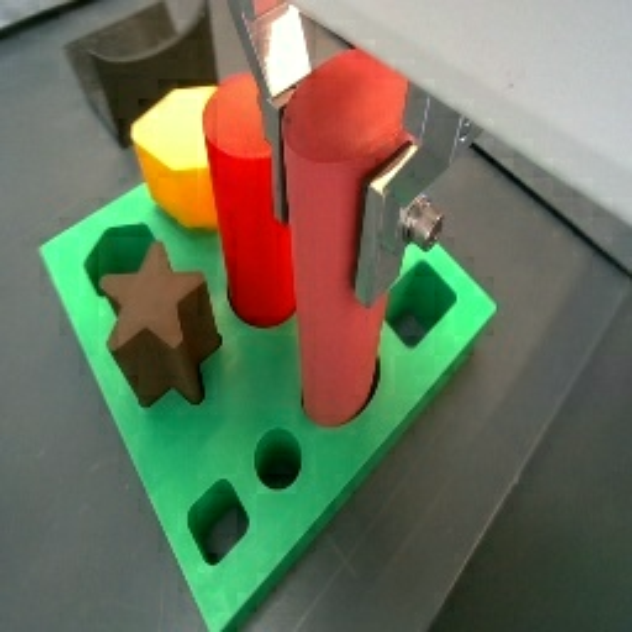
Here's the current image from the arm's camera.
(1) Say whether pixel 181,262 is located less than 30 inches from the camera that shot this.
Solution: yes
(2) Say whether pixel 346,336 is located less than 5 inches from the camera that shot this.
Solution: no
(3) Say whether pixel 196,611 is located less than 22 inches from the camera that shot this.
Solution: yes
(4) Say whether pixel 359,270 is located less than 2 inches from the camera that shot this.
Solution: no
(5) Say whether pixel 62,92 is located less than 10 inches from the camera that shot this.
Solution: no
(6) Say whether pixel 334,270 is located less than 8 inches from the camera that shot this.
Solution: yes
